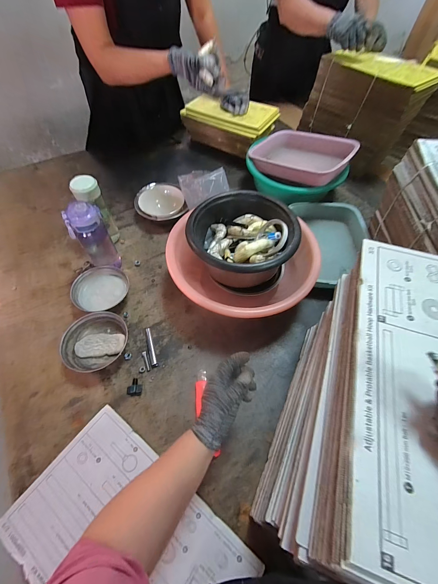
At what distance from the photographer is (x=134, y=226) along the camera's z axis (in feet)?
2.761

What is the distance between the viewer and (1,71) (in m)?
1.529

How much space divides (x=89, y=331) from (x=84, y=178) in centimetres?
39.6

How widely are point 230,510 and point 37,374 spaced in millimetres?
507

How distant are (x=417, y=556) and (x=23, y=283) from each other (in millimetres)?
924

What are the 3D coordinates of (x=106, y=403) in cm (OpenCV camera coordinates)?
(-24.7, 24.6, 53.5)

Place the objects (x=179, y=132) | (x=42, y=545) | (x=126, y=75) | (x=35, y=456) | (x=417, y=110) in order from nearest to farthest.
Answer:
(x=42, y=545)
(x=35, y=456)
(x=126, y=75)
(x=417, y=110)
(x=179, y=132)

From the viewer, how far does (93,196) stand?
65.1cm

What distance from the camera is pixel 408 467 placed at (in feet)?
0.783

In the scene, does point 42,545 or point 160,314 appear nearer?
point 42,545

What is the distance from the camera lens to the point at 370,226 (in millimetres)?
733

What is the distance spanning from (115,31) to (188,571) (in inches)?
48.21

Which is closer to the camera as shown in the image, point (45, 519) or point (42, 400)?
point (45, 519)

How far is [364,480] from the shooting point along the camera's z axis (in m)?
0.233

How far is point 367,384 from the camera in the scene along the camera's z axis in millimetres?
281

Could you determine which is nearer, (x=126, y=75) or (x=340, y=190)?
(x=126, y=75)

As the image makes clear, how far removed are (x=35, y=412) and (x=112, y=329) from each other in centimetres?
22.9

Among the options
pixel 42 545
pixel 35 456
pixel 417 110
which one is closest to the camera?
pixel 42 545

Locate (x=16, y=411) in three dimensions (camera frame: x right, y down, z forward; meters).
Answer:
(-0.438, 0.258, 0.526)

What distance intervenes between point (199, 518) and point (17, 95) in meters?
2.464

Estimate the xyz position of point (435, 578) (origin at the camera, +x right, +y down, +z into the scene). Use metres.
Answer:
(0.176, 0.234, 0.198)

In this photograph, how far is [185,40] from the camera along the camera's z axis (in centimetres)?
92.0

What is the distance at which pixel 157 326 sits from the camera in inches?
24.97
